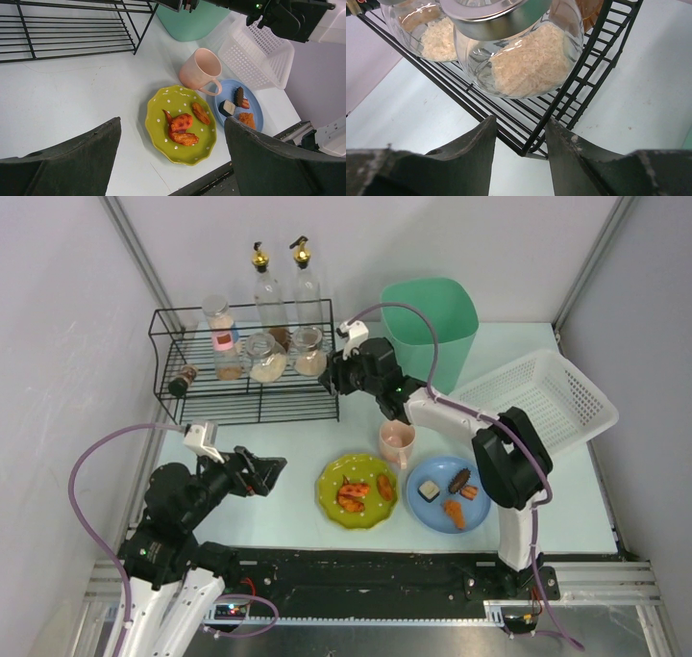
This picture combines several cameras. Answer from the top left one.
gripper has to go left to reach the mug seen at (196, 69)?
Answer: no
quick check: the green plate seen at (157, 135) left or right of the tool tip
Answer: left
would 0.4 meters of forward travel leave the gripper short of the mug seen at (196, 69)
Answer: no
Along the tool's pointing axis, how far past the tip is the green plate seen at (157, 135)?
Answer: 10.5 centimeters
